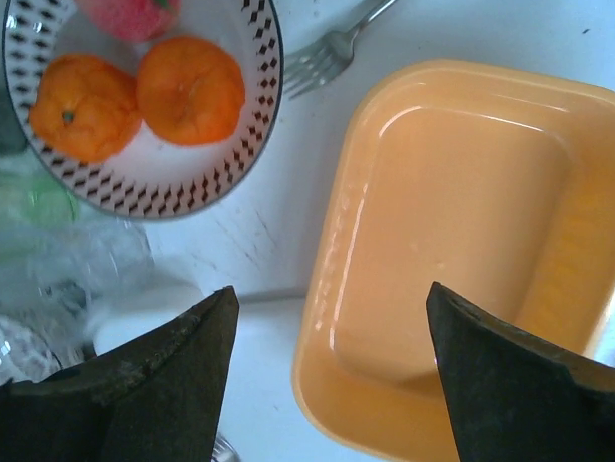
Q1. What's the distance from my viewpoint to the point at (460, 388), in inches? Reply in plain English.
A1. The point at (460, 388) sits 4.2 in from the camera.

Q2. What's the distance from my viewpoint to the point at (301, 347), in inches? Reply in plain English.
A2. The point at (301, 347) sits 9.6 in from the camera.

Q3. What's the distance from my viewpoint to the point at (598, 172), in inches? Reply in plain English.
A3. The point at (598, 172) sits 9.2 in from the camera.

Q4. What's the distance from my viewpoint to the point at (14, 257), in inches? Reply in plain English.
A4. The point at (14, 257) sits 11.0 in from the camera.

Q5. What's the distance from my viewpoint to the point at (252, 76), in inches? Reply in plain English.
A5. The point at (252, 76) sits 10.4 in from the camera.

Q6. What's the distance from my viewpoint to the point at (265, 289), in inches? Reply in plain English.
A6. The point at (265, 289) sits 12.3 in from the camera.

